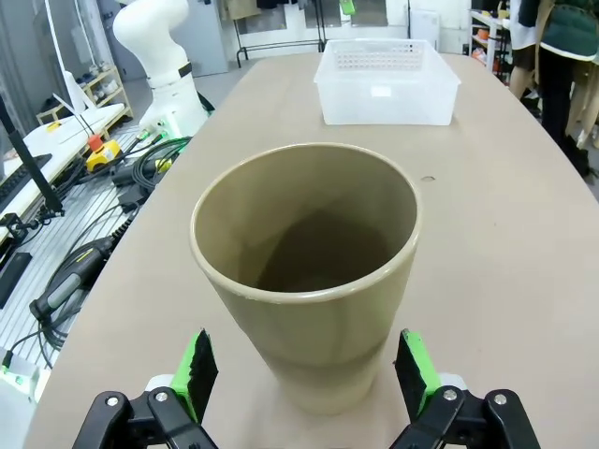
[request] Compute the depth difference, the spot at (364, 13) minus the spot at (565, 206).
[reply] About 283.3 cm further away.
